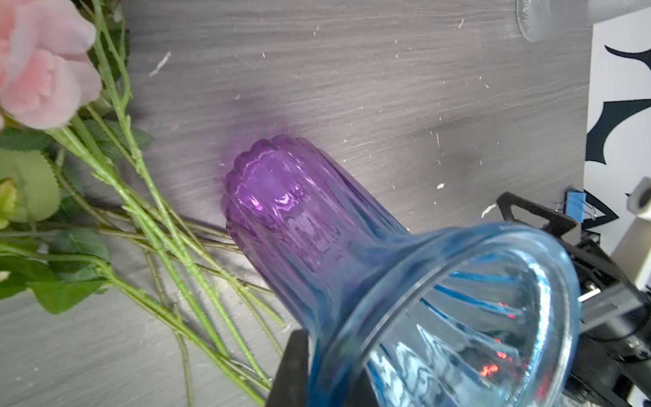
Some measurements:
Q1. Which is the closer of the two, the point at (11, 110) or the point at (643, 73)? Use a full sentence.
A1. When the point at (11, 110) and the point at (643, 73) are compared by distance to the camera, the closer is the point at (11, 110).

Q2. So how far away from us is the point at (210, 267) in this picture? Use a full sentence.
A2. The point at (210, 267) sits 26.8 cm from the camera.

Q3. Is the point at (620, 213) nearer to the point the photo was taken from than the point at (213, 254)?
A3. nope

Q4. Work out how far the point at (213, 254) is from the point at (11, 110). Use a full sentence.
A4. The point at (11, 110) lies at a distance from the point at (213, 254) of about 17.0 cm.

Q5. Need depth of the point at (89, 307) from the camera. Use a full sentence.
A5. Measured from the camera, the point at (89, 307) is 23.0 cm away.

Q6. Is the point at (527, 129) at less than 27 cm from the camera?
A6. nope

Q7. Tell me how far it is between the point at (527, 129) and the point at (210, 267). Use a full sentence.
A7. Taking depth into account, the point at (527, 129) and the point at (210, 267) are 48.8 cm apart.

